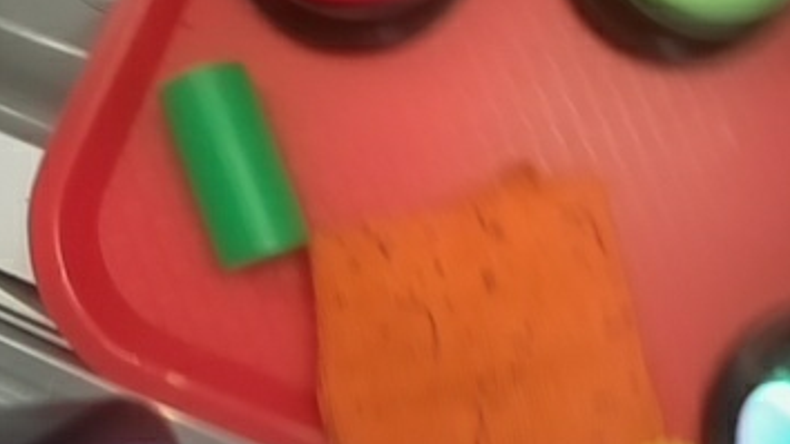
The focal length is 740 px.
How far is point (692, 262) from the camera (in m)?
0.26
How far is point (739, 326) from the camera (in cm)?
25.4
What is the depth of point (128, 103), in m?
0.24
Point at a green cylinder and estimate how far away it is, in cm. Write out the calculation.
Position in the image: (228, 152)
Edges: (198, 67), (268, 258)
Size in the image = sqrt((268 - 198)**2 + (258 - 67)**2) = 203 px
Physical size ~ 6.1 cm
Distance from the camera = focal length * physical size / size in the image = 740 * 6.1 / 203 = 22.2 cm
